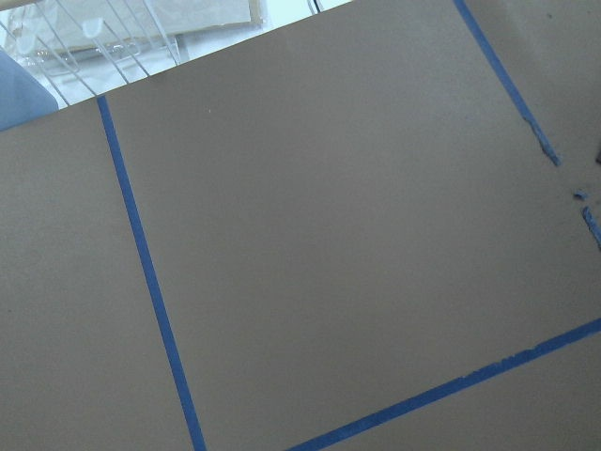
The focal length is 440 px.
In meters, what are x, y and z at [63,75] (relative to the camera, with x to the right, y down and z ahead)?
(-0.298, -0.192, 0.547)

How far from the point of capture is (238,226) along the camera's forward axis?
0.427m

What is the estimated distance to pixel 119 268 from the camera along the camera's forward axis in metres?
0.423

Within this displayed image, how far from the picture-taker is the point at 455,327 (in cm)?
39.1

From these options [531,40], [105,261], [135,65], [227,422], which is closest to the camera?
[227,422]

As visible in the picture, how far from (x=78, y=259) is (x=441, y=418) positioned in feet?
1.205

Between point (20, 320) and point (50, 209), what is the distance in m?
0.112

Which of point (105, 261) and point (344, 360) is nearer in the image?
point (344, 360)

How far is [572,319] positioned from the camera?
0.387m

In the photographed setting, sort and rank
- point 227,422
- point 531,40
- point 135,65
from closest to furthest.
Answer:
point 227,422, point 531,40, point 135,65

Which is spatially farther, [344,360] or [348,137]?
[348,137]

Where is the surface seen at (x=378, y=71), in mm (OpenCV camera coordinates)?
(82, -165, 462)

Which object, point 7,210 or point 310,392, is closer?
point 310,392

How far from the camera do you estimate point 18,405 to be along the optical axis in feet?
1.298

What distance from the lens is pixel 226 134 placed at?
45.3 centimetres

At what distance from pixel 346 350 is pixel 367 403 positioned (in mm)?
47

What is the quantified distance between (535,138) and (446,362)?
237mm

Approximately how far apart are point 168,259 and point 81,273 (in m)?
0.086

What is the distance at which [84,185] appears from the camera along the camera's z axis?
0.448 meters

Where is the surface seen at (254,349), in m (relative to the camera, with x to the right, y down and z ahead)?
(-0.042, 0.110, 0.397)

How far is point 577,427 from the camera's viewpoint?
14.35 inches

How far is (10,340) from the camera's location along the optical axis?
411mm

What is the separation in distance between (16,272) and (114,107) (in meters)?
0.195
